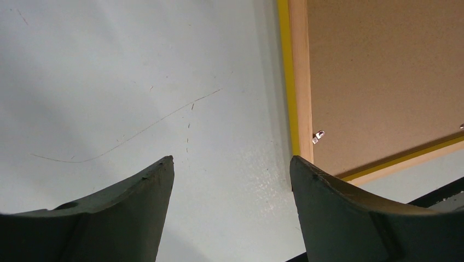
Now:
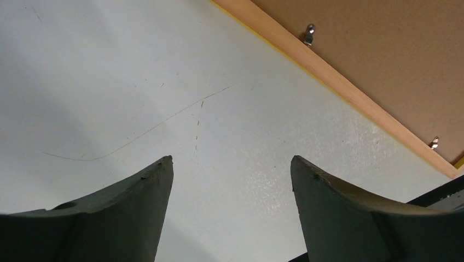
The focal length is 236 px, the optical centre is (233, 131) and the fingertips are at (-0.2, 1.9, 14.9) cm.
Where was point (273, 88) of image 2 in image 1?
[265, 91]
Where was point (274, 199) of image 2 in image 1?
[267, 202]
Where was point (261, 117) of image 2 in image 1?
[252, 119]
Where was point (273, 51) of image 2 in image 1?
[263, 54]
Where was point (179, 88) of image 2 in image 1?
[169, 91]
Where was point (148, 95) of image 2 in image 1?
[137, 97]
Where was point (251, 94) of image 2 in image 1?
[242, 97]
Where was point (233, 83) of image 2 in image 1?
[224, 86]
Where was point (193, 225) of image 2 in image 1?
[187, 227]
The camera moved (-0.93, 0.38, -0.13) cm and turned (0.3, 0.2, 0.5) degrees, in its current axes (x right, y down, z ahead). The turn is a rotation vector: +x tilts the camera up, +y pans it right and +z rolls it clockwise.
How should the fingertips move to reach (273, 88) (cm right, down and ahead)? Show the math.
Match in image 1: (265, 91)
Lens distortion: small
Without the rotation = (265, 91) rotated by (-0.3, -0.2, -0.5) degrees = (264, 92)
Disparity in x = 264 − 273 = -9 px, too small to triangulate
Depth ≈ 22.1 cm
Right of the camera = (x − centre x) × depth ÷ focal length = (273 − 233) × 22.1 ÷ 236 = 3.7 cm
Down from the camera = (y − centre y) × depth ÷ focal length = (88 − 131) × 22.1 ÷ 236 = -4.0 cm
From the fingertips = (right, down, depth) − fingertips = (3.7, -4.0, 22.1) − (-0.2, 1.9, 14.9) = (3.9, -5.9, 7.2) cm
Between the fingers? no
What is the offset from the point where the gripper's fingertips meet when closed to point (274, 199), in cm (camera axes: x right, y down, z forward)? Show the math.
Match in image 1: (267, 202)
Lens distortion: small
Without the rotation = (267, 202) rotated by (-0.3, -0.2, -0.5) degrees = (267, 203)
Disparity in x = 267 − 274 = -7 px, too small to triangulate
Depth ≈ 29.7 cm
Right of the camera = (x − centre x) × depth ÷ focal length = (274 − 233) × 29.7 ÷ 236 = 5.2 cm
Down from the camera = (y − centre y) × depth ÷ focal length = (199 − 131) × 29.7 ÷ 236 = 8.6 cm
From the fingertips = (right, down, depth) − fingertips = (5.2, 8.6, 29.7) − (-0.2, 1.9, 14.9) = (5.4, 6.7, 14.8) cm
Between the fingers? no
